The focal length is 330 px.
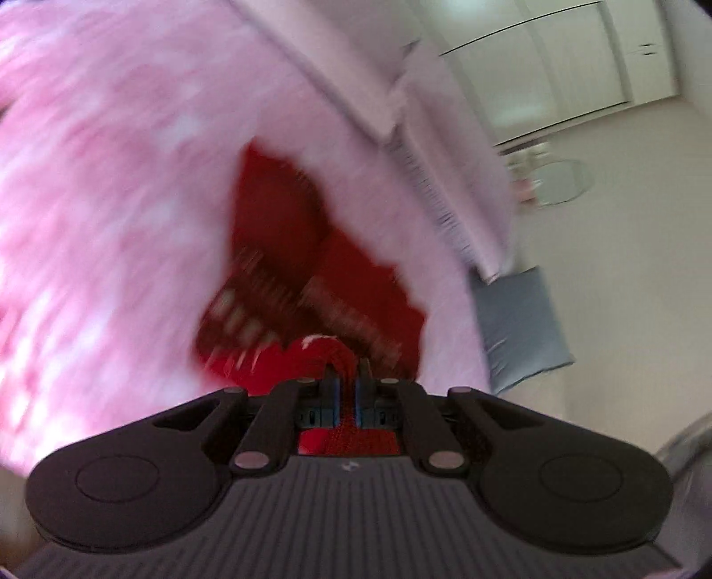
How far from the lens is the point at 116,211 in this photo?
0.808 feet

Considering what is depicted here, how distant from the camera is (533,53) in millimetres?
1380

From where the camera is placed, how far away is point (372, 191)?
2.314 ft

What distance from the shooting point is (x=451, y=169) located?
2.739 feet

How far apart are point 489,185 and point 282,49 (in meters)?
0.726

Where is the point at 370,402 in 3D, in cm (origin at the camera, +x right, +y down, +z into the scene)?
(0.7, 3.8, 10.4)

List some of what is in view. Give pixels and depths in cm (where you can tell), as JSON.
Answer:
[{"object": "fluffy pink blanket", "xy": [103, 187], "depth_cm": 23.6}, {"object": "grey cushion", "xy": [521, 325], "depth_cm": 107.8}, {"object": "red knitted sweater", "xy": [303, 272]}]

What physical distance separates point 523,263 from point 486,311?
44.8 cm

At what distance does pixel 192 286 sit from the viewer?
0.303m

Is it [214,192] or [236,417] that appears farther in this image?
[214,192]

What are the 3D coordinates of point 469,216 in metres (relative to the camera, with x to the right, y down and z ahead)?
(0.358, -0.210, 0.942)

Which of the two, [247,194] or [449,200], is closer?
[247,194]

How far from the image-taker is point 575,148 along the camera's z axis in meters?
1.755

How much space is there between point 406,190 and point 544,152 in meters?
1.666

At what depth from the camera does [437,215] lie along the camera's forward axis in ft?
3.233

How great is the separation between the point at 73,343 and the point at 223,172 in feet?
0.887

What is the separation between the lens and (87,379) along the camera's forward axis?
192mm

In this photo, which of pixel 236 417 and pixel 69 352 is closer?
pixel 236 417
